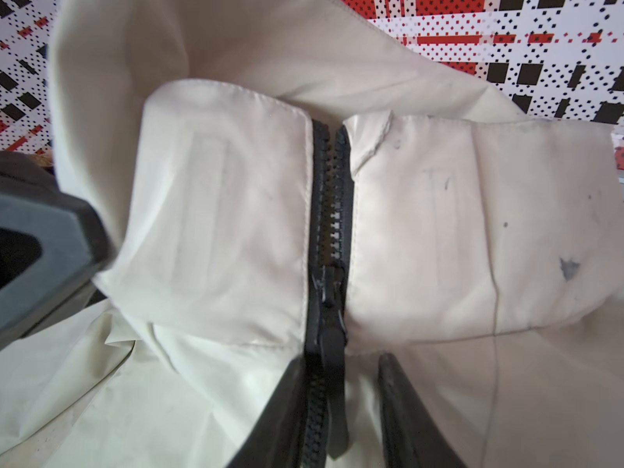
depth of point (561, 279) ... 0.112 meters
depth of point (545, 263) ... 0.110 meters
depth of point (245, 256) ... 0.094 meters
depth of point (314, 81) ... 0.103 meters
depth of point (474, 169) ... 0.107 meters
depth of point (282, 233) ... 0.098 meters
